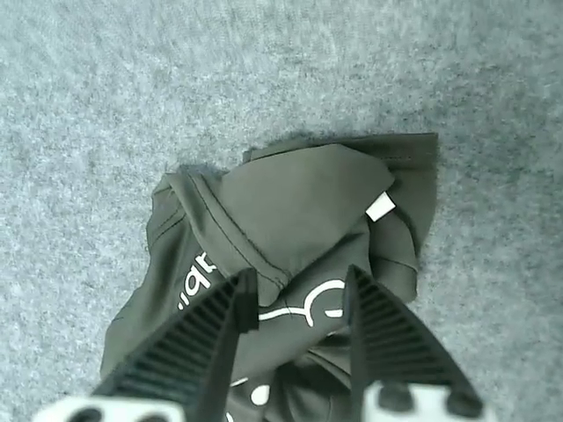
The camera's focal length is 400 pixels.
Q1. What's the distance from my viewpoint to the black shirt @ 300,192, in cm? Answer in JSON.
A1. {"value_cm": 19.4}

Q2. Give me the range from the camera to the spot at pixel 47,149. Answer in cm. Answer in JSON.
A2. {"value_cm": 26.0}

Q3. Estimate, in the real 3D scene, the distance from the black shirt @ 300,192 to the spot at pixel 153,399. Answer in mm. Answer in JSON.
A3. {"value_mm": 128}

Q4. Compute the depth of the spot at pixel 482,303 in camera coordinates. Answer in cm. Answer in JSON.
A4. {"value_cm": 22.0}

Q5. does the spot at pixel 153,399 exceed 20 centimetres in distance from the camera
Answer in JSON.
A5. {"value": false}

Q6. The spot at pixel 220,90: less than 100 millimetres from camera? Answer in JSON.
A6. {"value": false}

